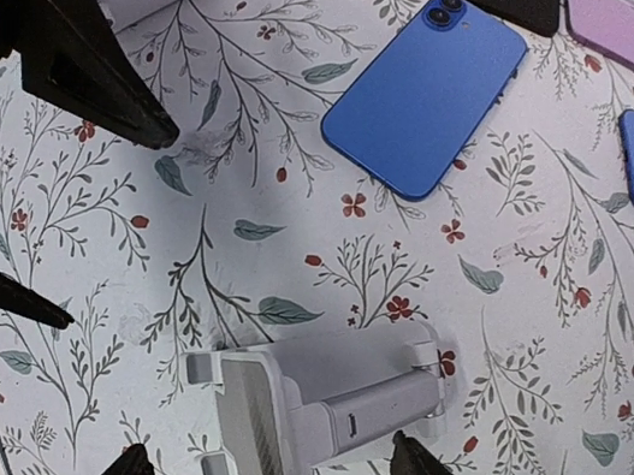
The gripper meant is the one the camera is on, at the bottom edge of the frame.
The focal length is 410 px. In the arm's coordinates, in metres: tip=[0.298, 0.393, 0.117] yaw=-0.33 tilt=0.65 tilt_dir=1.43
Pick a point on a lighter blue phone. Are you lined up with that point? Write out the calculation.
Lighter blue phone: at (412, 111)
Spot straight below the gripper: (281, 444)
Error right in the image ~ 0.067 m
Error up in the image ~ 0.149 m
Image right, in the arm's axes = (cos(yaw), sin(yaw)) = (cos(-0.33), sin(-0.33)) = (0.946, -0.324)
Image up, in the arm's axes = (-sin(yaw), cos(yaw)) = (0.324, 0.946)
Move = error right * image right + error up * image up = 0.067 * (0.946, -0.324) + 0.149 * (0.324, 0.946) = (0.112, 0.119) m
Goal = tip + move = (0.298, 0.393) + (0.112, 0.119) = (0.410, 0.512) m
Length of the move = sqrt(0.112**2 + 0.119**2) = 0.163 m
Lined up (within 0.02 m)? 0.163 >= 0.02, so no
